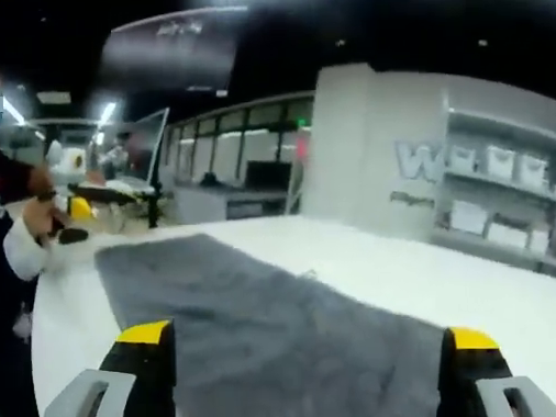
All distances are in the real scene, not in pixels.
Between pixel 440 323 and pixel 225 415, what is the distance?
0.353 meters

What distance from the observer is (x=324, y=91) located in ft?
9.804

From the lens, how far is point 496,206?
196.7 centimetres

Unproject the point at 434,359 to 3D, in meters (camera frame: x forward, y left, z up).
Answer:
(0.199, -0.195, -0.191)

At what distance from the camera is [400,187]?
270.7cm

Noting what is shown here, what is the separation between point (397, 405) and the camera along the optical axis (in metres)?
0.140

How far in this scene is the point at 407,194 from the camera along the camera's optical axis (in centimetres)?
266.2

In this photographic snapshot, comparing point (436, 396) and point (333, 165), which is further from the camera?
point (333, 165)

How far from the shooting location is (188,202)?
2.434 metres

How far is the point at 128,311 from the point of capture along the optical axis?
250 millimetres

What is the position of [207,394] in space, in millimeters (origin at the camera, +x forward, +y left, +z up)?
(153, 70, -165)

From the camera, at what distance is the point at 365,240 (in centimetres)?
84.6

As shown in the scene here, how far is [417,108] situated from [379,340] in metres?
3.159

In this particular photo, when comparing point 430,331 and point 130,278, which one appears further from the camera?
point 130,278

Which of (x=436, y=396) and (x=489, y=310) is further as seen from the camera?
(x=489, y=310)

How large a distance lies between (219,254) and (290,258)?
7.06 inches

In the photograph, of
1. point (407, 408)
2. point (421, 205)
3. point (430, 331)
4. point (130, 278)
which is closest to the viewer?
point (407, 408)

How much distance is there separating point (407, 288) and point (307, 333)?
0.297 m

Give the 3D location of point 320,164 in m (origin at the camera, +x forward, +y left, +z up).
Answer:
(3.161, -0.579, 0.622)

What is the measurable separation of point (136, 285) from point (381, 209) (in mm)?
3017

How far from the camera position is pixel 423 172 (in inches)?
99.75

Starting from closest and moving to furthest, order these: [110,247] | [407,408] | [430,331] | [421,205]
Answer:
1. [407,408]
2. [430,331]
3. [110,247]
4. [421,205]

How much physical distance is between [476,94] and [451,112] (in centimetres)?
107.6
